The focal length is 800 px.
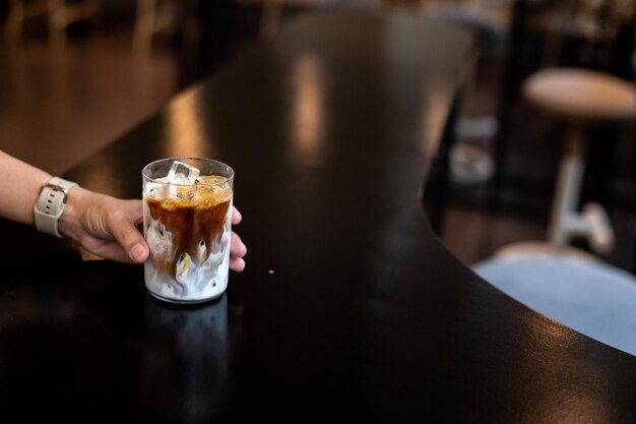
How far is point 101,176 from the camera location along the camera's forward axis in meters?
1.33

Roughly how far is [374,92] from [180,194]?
1228mm

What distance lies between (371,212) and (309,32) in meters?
1.56

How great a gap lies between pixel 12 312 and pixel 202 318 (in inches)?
8.7

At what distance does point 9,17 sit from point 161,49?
1.32 meters

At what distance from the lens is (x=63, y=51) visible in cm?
607

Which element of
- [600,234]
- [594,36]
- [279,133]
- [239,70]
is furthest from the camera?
[594,36]

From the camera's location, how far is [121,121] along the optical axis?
4.61 m

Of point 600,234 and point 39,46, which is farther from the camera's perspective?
point 39,46

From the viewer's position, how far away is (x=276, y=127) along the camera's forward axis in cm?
173

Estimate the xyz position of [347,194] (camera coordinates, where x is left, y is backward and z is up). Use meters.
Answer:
(-0.05, -1.39, 0.03)

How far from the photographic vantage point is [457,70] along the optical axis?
2383mm

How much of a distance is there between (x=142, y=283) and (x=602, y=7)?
3.19m

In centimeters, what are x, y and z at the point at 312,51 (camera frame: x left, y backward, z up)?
(2, -248, 50)

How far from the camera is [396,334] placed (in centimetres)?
95

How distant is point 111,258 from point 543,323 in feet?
1.85

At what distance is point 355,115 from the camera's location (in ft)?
6.19

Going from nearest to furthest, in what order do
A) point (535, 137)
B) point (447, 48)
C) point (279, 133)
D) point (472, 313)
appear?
point (472, 313)
point (279, 133)
point (447, 48)
point (535, 137)

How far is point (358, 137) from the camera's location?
5.68 feet

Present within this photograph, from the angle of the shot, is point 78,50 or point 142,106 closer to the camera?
point 142,106

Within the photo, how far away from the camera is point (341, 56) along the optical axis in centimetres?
246

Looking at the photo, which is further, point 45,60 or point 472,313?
point 45,60

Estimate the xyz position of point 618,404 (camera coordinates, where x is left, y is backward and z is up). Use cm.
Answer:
(-32, -86, -21)
